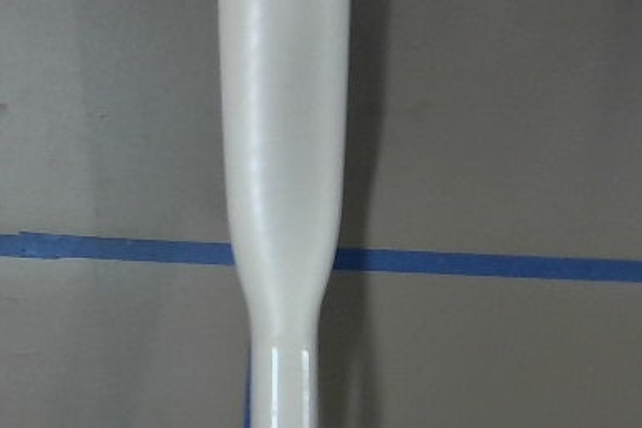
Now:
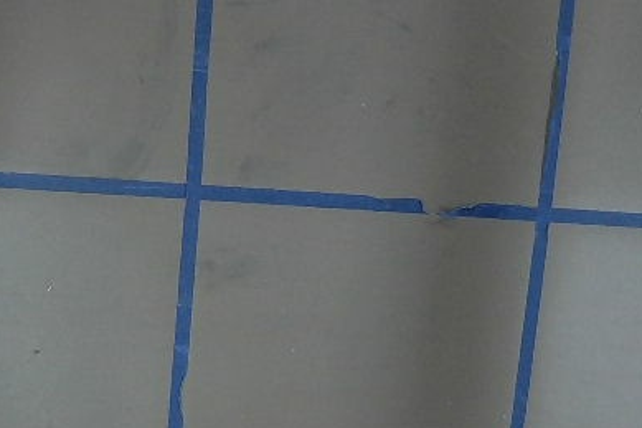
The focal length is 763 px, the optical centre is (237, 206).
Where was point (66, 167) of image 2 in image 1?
out of view
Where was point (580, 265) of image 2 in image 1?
out of view
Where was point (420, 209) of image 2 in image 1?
out of view
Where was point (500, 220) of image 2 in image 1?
out of view
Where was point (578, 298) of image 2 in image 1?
out of view
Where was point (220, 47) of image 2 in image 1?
out of view
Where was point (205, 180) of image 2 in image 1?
out of view
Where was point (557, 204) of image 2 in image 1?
out of view
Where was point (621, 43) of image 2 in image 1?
out of view
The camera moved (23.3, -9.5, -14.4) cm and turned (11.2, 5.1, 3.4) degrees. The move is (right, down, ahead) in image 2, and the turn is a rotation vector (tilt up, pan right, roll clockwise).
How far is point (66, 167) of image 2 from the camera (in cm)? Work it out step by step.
In image 1: out of view, so can't triangulate
Depth ~ 47.9 cm
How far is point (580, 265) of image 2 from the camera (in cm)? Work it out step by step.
In image 1: out of view, so can't triangulate
Depth ~ 52.3 cm
